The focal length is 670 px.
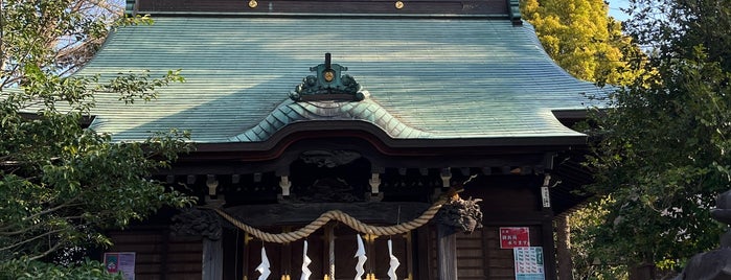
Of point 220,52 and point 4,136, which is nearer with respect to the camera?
point 4,136

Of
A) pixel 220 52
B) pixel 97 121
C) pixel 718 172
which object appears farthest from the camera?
pixel 220 52

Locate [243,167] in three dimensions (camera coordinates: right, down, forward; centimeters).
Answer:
(-128, 29, 702)

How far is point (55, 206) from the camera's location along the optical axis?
5730 mm

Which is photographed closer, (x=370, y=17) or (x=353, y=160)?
(x=353, y=160)

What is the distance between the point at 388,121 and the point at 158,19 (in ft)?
21.1

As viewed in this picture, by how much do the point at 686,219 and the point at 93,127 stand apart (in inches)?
242

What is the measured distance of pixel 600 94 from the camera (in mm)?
8883

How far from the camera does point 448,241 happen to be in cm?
731

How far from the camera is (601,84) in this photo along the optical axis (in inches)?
290

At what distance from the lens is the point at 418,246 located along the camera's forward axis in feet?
26.7

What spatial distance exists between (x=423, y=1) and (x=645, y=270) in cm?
630

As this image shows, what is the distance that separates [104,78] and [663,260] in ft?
24.0

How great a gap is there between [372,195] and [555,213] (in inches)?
174

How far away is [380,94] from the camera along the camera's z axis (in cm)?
876

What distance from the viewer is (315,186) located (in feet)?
24.9

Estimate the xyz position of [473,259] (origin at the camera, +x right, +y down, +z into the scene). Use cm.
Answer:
(132, 147, 823)

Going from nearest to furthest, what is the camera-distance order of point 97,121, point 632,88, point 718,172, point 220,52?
point 718,172
point 632,88
point 97,121
point 220,52

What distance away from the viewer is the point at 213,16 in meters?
12.0

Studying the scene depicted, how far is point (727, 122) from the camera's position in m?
5.54

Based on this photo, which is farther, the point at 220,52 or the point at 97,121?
the point at 220,52

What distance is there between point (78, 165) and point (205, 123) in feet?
8.19

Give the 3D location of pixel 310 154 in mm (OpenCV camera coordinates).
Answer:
(-576, 147, 6969)
